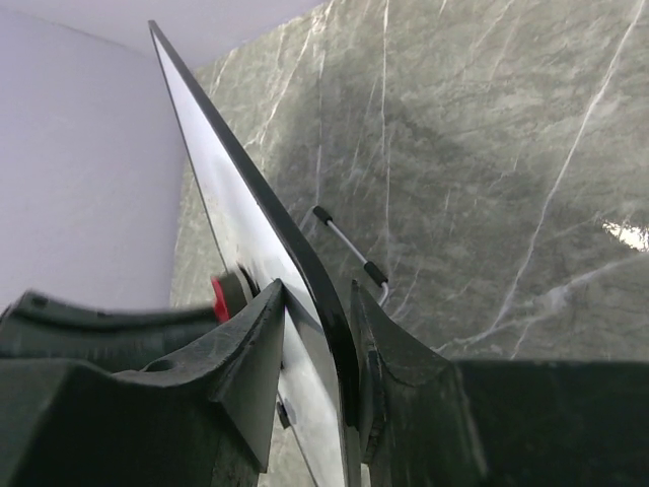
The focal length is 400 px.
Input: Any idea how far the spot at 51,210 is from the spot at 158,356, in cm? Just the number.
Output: 65.9
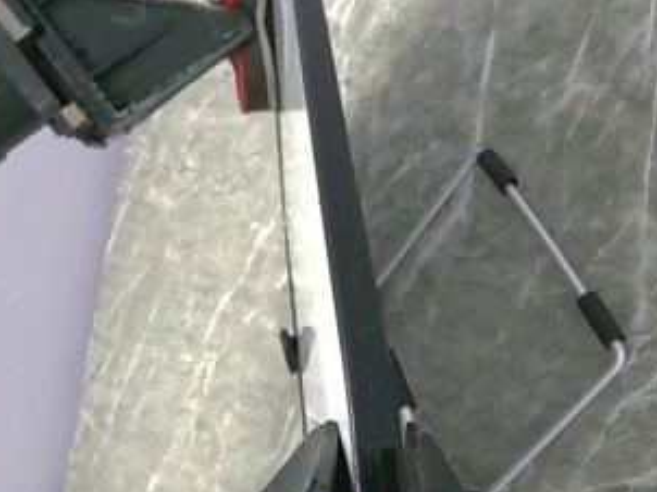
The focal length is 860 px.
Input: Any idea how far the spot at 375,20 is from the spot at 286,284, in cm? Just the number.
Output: 17.8
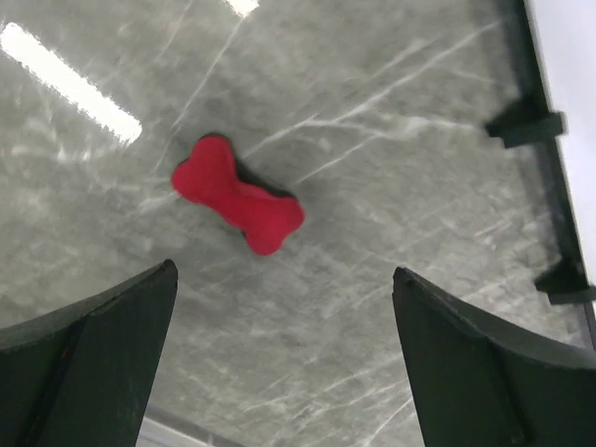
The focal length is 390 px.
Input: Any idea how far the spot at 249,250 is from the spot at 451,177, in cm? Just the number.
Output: 13.9
